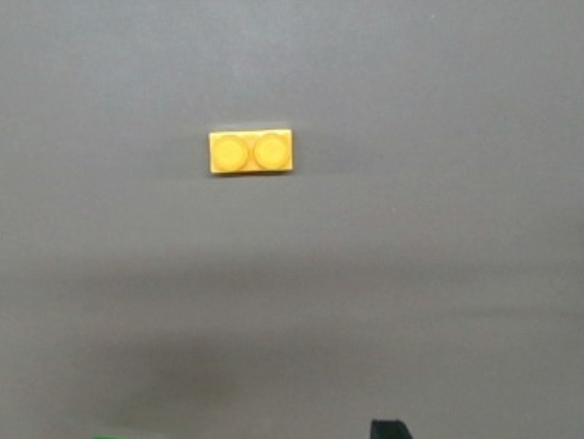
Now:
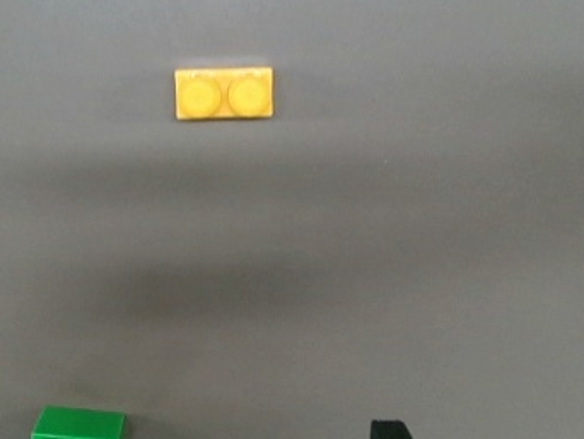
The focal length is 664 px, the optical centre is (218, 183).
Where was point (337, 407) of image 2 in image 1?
out of view
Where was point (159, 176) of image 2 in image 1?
[196, 225]
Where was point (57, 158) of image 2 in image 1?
[108, 209]
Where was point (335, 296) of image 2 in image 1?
[354, 333]
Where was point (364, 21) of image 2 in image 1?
[370, 89]
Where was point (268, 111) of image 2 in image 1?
[289, 165]
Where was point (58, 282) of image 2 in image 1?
[108, 320]
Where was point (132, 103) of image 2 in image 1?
[173, 162]
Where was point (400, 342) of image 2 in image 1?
[416, 377]
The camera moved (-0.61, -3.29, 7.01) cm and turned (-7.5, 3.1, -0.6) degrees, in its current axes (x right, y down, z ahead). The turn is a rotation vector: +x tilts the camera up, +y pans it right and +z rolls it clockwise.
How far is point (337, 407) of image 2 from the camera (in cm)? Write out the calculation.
Match in image 1: out of view, so can't triangulate
Depth ~ 51.8 cm
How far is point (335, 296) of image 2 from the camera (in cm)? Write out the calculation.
Match in image 1: (354, 333)
Lens distortion: small
Without the rotation = (354, 333) rotated by (7.5, -3.1, 0.6) degrees = (313, 244)
Disparity in y = 244 - 296 = -52 px
Pixels from centre = 244 - 183 = 61 px
Depth = (focal length * move down - pixels from centre * move ahead) / disparity = (664 * (-3.29) - 61 * 7.01) / (-52) = (-2184.56 - 427.61) / (-52) = -2612.17 / (-52) = 50.2 cm
